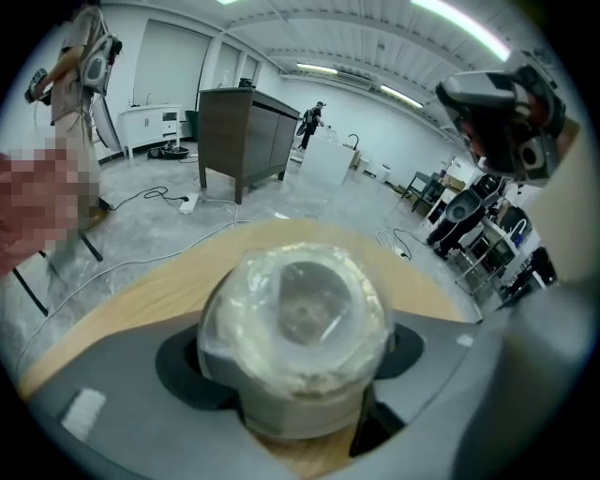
**Question:** Give the pixel coordinates of the dark cabinet.
**Answer:** <245, 132>

**Question:** Looking at this photo, what's the depth of the point at <420, 246>? Tell me briefly.
**Answer:** Looks like 1.43 m.

